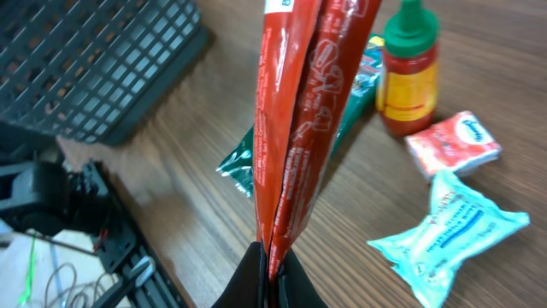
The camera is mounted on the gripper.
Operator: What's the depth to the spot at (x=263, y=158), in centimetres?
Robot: 7.8
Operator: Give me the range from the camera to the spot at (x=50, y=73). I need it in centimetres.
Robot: 40.6
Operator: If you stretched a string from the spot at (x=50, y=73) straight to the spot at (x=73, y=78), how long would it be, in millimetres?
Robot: 38
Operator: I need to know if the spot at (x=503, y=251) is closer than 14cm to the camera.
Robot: No.
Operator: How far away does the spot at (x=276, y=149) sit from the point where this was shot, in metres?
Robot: 0.073
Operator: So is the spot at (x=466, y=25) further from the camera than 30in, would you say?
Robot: No.
